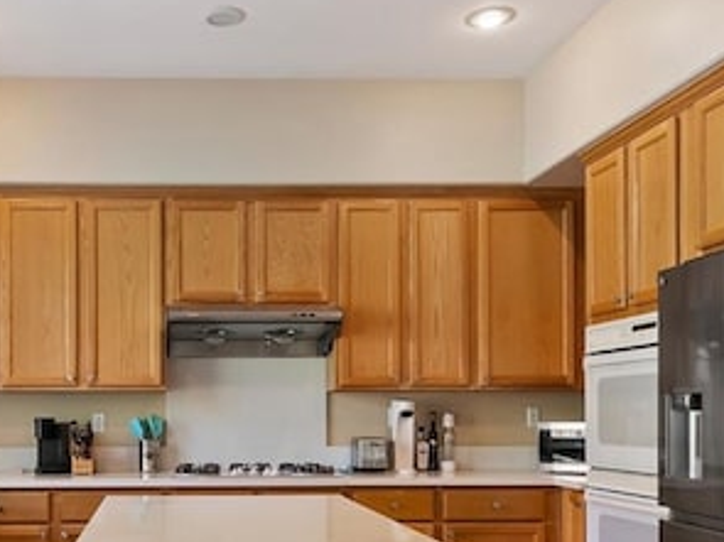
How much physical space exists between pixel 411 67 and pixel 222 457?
2.21 meters

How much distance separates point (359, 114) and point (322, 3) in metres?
0.93

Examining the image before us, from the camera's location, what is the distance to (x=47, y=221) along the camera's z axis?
4.24 metres

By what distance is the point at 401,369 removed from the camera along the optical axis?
14.8 ft

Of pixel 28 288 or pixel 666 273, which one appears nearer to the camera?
pixel 666 273

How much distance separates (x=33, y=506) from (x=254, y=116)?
222 cm

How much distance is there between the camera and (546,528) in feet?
13.9

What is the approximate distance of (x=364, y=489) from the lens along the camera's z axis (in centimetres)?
406

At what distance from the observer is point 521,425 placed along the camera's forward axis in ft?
16.1

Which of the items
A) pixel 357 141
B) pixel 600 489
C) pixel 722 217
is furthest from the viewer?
pixel 357 141

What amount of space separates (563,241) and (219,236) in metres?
1.78

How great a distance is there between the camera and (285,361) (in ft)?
15.3

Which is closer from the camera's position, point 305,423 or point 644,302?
point 644,302

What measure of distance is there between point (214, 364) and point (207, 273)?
55 cm

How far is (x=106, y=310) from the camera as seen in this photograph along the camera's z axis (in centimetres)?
423

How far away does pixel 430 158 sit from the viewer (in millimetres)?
4605

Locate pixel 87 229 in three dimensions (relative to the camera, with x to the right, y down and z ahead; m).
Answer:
(-1.39, -0.22, 4.27)

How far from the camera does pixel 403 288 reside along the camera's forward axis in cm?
455

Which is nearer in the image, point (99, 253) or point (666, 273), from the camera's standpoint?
point (666, 273)

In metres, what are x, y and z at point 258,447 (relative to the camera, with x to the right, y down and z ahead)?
(-0.56, 0.95, 4.58)

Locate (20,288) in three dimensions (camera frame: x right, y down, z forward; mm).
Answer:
(-1719, 77, 4171)

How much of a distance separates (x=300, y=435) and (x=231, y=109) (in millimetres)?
1753

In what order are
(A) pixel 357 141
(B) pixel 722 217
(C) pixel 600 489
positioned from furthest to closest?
(A) pixel 357 141 > (C) pixel 600 489 > (B) pixel 722 217
